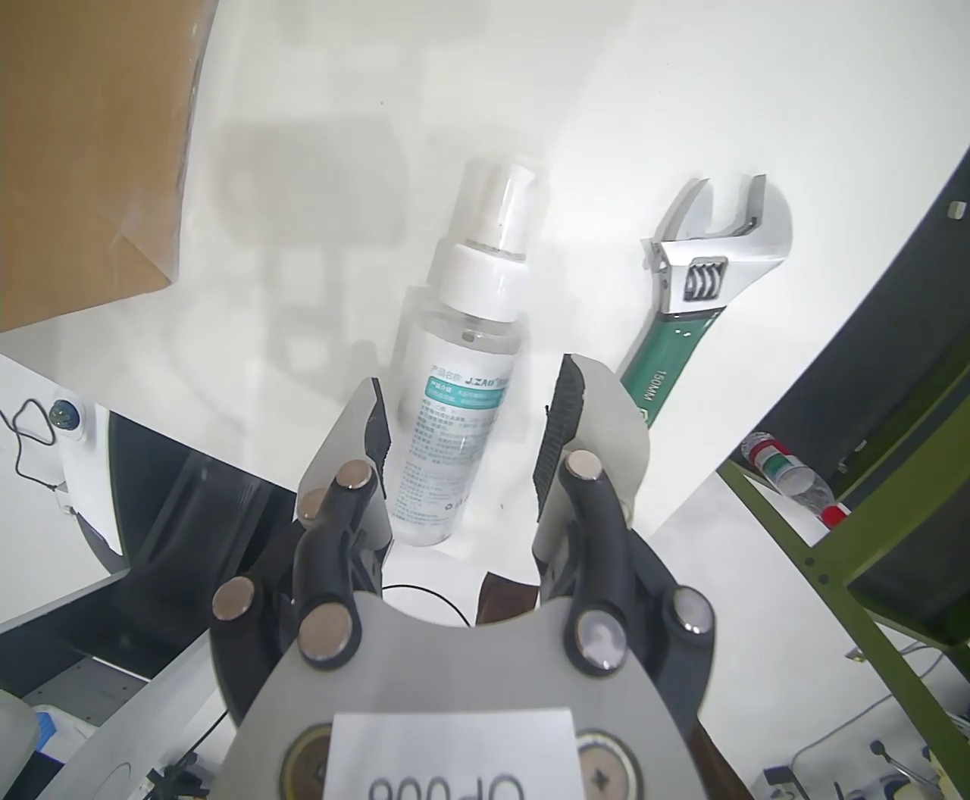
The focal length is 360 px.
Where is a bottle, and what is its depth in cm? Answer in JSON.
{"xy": [466, 337], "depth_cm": 11.8}
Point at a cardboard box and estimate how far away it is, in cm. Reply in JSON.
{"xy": [95, 79], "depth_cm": 8.7}
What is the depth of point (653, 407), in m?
0.144
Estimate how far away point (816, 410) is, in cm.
65.7
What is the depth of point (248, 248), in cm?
14.4
